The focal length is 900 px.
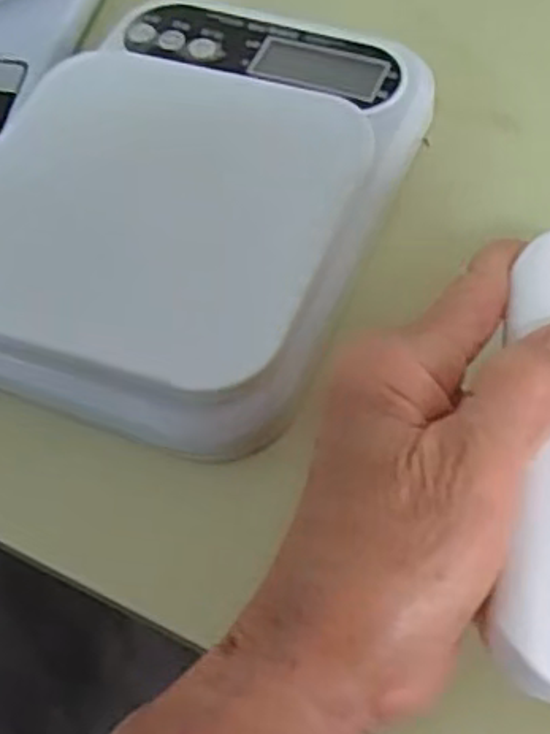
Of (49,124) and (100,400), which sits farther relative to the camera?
(49,124)

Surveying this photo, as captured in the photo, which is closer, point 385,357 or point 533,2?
point 385,357

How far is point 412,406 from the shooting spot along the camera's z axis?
0.728ft

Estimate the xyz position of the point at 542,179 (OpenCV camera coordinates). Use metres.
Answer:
(0.106, -0.074, 0.352)

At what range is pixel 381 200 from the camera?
1.086ft

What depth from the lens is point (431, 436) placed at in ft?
0.699

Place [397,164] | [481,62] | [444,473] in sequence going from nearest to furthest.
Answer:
[444,473] < [397,164] < [481,62]

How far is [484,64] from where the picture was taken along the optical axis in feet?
1.254

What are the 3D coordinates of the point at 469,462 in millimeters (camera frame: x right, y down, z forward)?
(46, 22, 209)

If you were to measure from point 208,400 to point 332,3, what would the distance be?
8.76 inches

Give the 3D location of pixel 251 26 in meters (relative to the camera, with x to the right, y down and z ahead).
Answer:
(-0.010, -0.145, 0.385)

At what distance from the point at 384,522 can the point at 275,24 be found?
256 mm

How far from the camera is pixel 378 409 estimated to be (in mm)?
221

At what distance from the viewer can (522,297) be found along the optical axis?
256 millimetres

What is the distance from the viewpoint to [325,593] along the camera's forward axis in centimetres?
20.0

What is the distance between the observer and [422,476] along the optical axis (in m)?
0.207

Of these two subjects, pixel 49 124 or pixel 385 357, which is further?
pixel 49 124

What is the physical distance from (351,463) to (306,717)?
0.190 feet

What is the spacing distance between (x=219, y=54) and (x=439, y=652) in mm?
264

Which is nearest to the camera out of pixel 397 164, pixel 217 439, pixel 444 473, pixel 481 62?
pixel 444 473

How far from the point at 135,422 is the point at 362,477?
105 millimetres

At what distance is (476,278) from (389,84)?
13.0 cm

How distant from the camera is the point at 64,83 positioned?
37.1 cm
